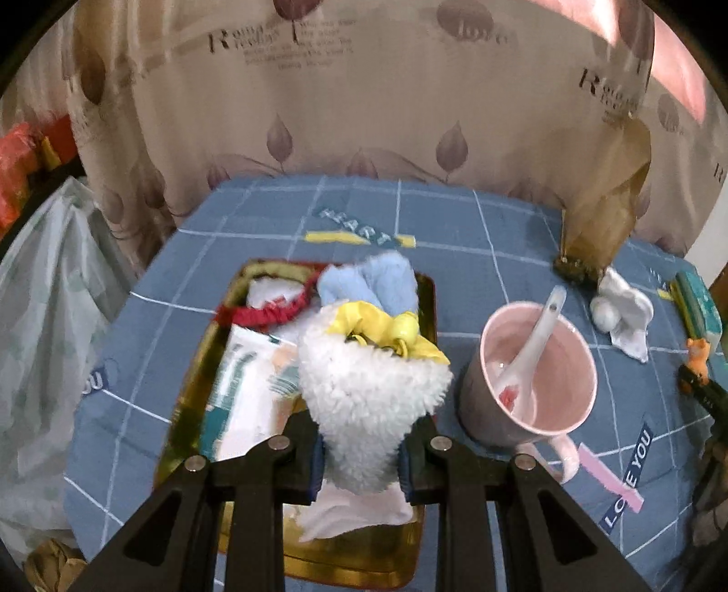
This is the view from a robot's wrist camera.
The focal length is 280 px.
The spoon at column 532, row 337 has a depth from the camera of 176 millimeters.
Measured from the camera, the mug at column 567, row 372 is 166 millimeters away.
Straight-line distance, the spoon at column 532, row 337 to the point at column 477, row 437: 86 millimeters.
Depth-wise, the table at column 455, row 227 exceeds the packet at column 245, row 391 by 170 millimeters.
